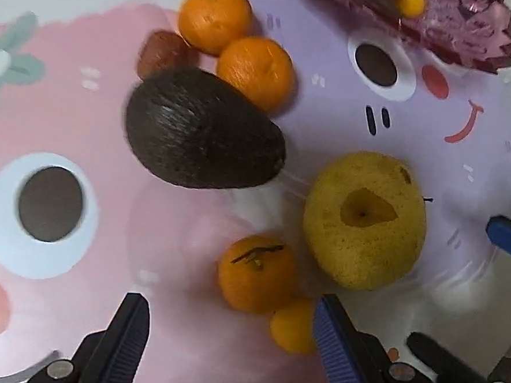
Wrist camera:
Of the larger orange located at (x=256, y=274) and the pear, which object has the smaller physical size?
The larger orange.
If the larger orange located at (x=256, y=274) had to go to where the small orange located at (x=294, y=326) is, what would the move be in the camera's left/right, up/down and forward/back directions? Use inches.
Right by 0.8 inches, down by 1.1 inches and forward by 0.4 inches.
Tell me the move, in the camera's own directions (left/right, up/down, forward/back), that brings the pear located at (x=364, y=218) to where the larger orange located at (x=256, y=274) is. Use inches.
Left by 2.0 inches, down by 1.0 inches and back by 0.0 inches.
